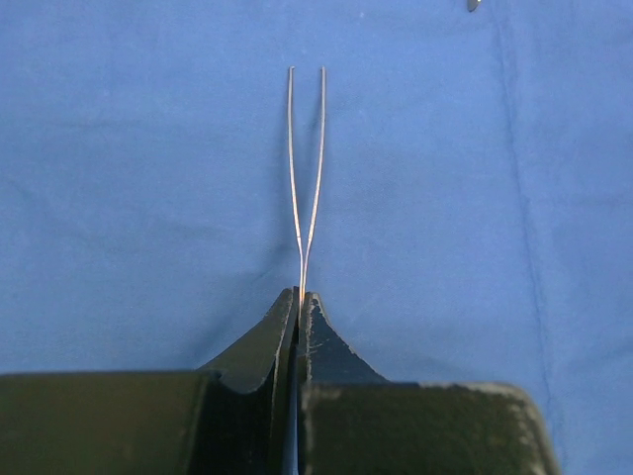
The z-distance from the camera to the spot at pixel column 312, row 129 is 186 mm.
Looking at the spot at pixel column 262, row 118 and the spot at pixel column 21, row 226, the one further back is the spot at pixel column 262, row 118.
The real-world distance between the spot at pixel column 15, row 163 and the spot at pixel column 451, row 272 is approximately 195 mm.
Looking through the camera, the spot at pixel column 565, row 408 is about 184 mm away.
Straight-line distance, the spot at pixel column 565, row 408 to the spot at pixel column 262, row 118: 201 mm.
The spot at pixel column 504, row 120 appears at a camera distance of 212 mm.
From the spot at pixel column 312, row 129 to the spot at pixel column 504, row 120 it is 110 mm.
